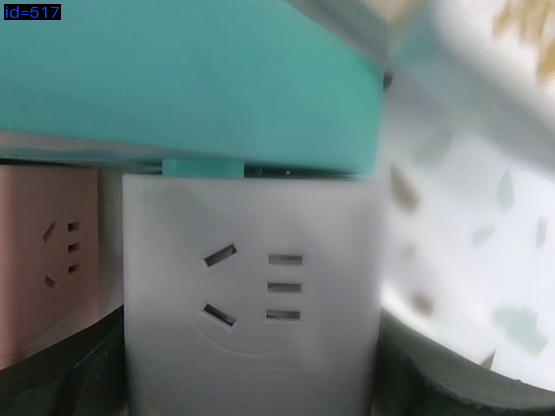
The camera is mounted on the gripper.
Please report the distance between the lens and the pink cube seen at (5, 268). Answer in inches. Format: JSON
{"result_in": 4.1}
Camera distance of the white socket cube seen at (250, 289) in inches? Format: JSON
{"result_in": 3.7}
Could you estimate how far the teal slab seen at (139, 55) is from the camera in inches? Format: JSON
{"result_in": 2.6}
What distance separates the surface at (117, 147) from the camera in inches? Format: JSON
{"result_in": 2.9}
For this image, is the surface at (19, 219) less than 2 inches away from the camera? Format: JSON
{"result": false}
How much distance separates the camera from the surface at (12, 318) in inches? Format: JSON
{"result_in": 4.1}
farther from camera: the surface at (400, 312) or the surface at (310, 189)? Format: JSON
{"result": "surface at (400, 312)"}
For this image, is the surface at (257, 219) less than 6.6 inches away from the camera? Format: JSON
{"result": true}
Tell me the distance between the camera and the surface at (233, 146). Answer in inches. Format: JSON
{"result_in": 3.2}
